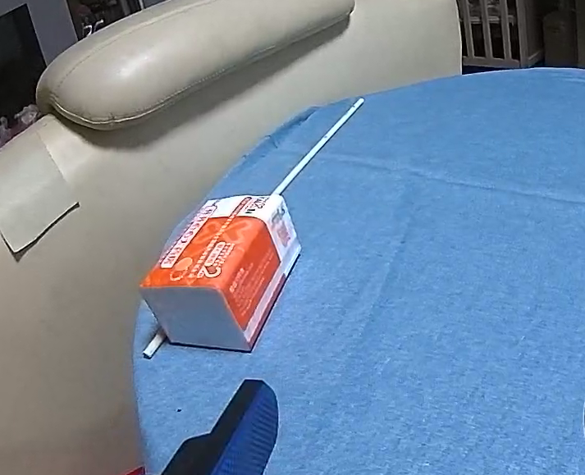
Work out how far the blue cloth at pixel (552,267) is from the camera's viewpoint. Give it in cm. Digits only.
38.1

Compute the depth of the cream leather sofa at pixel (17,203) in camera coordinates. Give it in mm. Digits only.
555

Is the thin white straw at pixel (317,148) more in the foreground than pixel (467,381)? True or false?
False.

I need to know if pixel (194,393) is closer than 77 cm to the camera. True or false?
True.

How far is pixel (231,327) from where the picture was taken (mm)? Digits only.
399

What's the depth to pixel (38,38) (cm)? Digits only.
365.5

